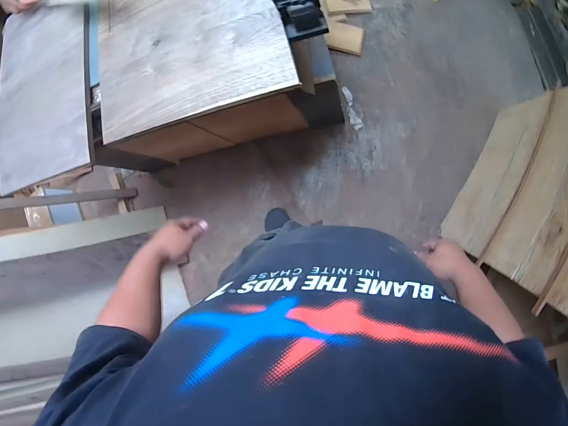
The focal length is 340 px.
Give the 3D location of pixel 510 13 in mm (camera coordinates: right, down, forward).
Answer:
(1183, -905, 1179)

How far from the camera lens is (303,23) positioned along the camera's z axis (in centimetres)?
55.4

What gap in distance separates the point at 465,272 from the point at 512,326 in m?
0.15

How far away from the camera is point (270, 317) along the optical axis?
0.26m

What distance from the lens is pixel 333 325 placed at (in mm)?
257

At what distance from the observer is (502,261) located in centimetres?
79.4

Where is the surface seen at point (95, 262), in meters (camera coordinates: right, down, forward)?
(-0.748, 0.213, 1.210)

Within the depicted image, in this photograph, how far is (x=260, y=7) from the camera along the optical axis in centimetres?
56.5

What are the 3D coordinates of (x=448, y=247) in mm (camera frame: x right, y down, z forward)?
(326, 71, 613)

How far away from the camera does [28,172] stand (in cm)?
71.5

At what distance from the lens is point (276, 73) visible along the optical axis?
1.838ft

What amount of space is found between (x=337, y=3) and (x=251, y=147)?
79.7cm

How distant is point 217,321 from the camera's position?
260 mm

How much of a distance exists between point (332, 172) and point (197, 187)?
63.4 cm

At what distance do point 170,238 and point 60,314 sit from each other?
953 mm

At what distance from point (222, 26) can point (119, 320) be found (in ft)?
1.81

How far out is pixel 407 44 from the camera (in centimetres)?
130.7
